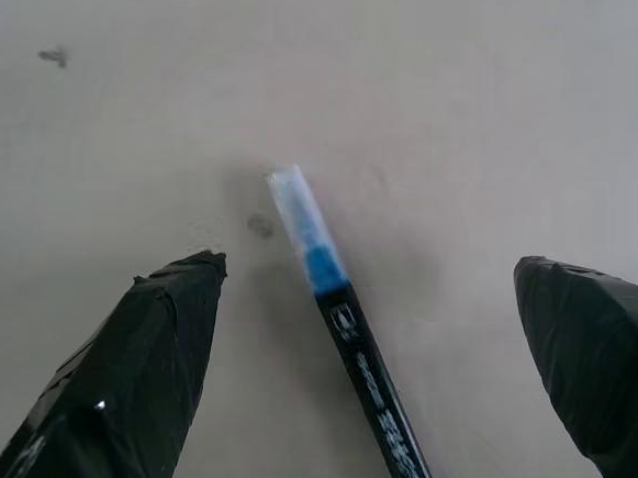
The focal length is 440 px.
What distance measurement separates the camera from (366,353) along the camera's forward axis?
0.363 ft

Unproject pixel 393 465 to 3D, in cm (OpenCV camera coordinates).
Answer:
(1.9, 5.7, 10.8)

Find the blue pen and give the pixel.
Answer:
[345, 323]

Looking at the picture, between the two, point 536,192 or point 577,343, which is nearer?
point 577,343

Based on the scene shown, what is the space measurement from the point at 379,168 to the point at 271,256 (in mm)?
38

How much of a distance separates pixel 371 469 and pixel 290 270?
5.5 cm

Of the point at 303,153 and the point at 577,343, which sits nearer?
the point at 577,343

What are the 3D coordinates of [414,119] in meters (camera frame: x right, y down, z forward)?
(0.027, -0.034, 0.122)

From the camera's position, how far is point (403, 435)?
0.11 metres

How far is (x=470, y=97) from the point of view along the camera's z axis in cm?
12.3

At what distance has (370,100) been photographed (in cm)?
12.2

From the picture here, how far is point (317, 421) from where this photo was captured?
11.2 centimetres

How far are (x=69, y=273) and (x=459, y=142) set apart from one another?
0.11 meters

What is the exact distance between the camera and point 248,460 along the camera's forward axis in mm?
108

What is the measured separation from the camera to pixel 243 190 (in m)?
0.12

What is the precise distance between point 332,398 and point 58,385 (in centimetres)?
7.0

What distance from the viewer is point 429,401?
112mm
